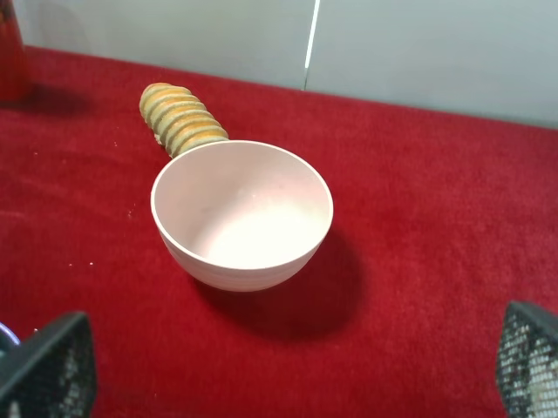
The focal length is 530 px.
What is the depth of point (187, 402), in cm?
37.9
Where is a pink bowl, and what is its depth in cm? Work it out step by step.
Pixel: (241, 212)
Opposite edges: (168, 249), (319, 174)
Size in pixels = √((319 - 168)² + (249 - 174)²) = 169 px
Actual size ≈ 14.3 cm
Depth = focal length · actual size / size in pixels = 530 · 14.3 / 169 = 44.8 cm
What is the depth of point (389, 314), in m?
0.450
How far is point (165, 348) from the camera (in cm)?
40.5
